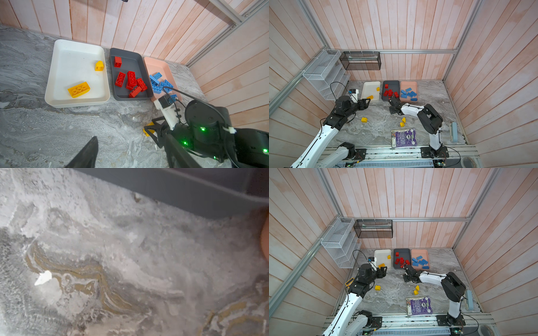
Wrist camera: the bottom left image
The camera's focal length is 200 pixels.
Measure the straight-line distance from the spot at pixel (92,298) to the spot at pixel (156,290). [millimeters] Around 40 mm, point to point.
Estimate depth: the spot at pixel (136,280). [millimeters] The depth is 130 mm.
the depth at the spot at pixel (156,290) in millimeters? 131 mm.
